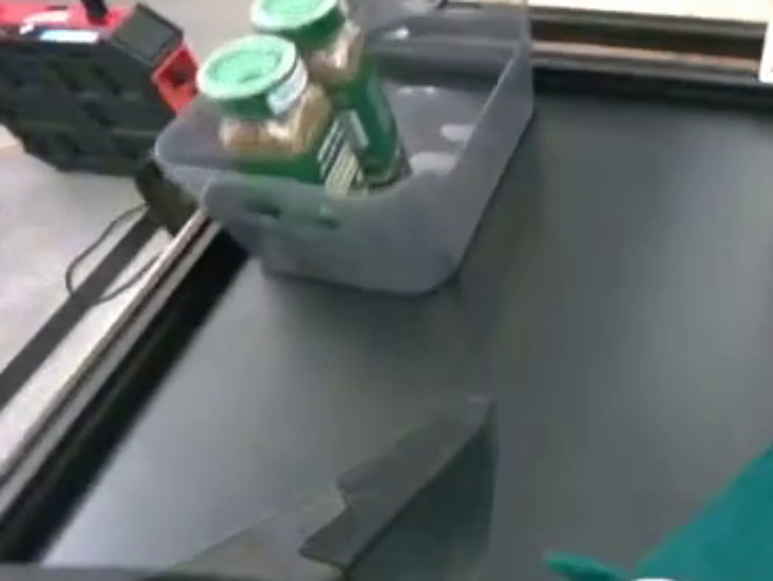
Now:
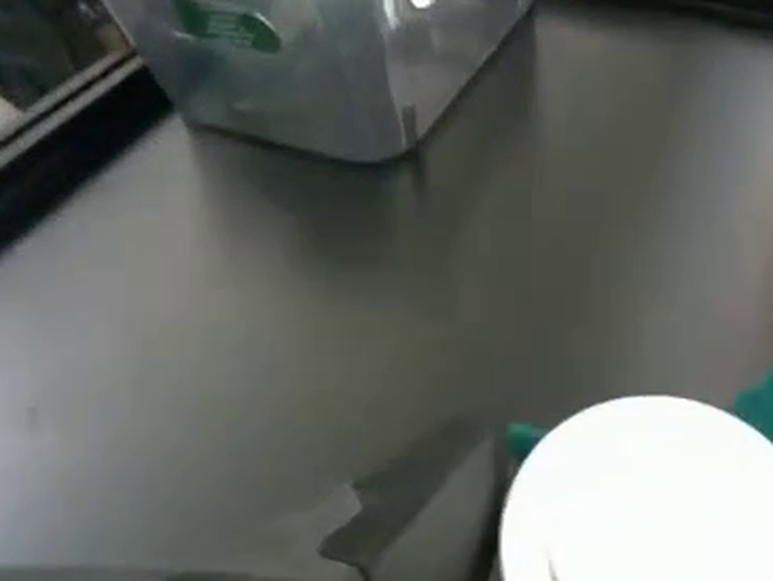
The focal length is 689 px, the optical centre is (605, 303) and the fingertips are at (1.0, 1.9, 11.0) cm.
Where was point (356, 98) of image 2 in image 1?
[402, 254]
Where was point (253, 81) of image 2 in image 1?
[316, 246]
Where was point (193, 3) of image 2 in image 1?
[267, 204]
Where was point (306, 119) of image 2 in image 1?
[360, 267]
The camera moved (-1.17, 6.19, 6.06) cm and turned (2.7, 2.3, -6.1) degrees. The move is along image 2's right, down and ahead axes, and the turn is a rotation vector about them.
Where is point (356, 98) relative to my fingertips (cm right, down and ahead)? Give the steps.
Match in image 1: (402, 254)
Lens distortion: small
With the camera's turn undone = (402, 254) rotated by (-2.7, -2.3, 6.1) degrees = (377, 263)
Disparity in y = 263 - 98 = 165 px
Pixels from centre = 263 - 303 = -40 px
Depth = (focal length · move down - pixels from centre · move ahead) / disparity = (689 · 6.19 - (-40) · 6.06) / 165 = (4264.91 - (-242.4)) / 165 = 4507.31 / 165 = 27.3 cm
Right of the camera = (x - centre x) · depth / focal length = (356 - 605) · 27.3 / 689 = -9.9 cm
Down from the camera = (y - centre y) · depth / focal length = (98 - 303) · 27.3 / 689 = -8.1 cm
From the fingertips = (right, down, depth) - fingertips = (-9.9, -8.1, 27.3) - (1.0, 1.9, 11.0) = (-10.9, -10.0, 16.3) cm
Is that point where the fingertips would close? no
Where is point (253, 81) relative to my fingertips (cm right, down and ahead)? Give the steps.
Match in image 1: (316, 246)
Lens distortion: small
With the camera's turn undone = (316, 246) rotated by (-2.7, -2.3, 6.1) degrees = (290, 246)
Disparity in y = 246 - 81 = 165 px
Pixels from centre = 246 - 303 = -57 px
Depth = (focal length · move down - pixels from centre · move ahead) / disparity = (689 · 6.19 - (-57) · 6.06) / 165 = (4264.91 - (-345.42)) / 165 = 4610.33 / 165 = 27.9 cm
Right of the camera ≈ -14.4 cm
Down from the camera ≈ -9.1 cm
From the fingertips = (right, down, depth) - fingertips = (-14.4, -9.1, 27.9) - (1.0, 1.9, 11.0) = (-15.4, -11.0, 16.9) cm
Is that point where the fingertips would close? no
